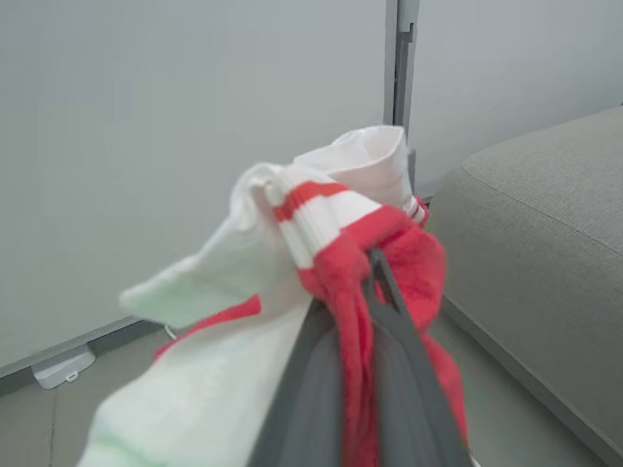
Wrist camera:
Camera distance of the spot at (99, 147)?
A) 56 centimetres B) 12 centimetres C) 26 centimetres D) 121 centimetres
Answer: A
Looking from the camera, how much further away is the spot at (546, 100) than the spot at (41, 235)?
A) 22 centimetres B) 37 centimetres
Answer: B
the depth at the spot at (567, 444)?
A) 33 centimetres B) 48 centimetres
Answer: B
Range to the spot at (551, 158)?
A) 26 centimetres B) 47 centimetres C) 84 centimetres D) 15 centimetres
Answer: B
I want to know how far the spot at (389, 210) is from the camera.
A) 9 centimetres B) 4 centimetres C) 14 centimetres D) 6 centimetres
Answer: A
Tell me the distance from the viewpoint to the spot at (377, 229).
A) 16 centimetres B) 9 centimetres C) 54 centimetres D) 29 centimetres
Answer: B
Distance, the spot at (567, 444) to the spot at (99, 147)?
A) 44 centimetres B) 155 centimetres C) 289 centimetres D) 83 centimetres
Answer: D
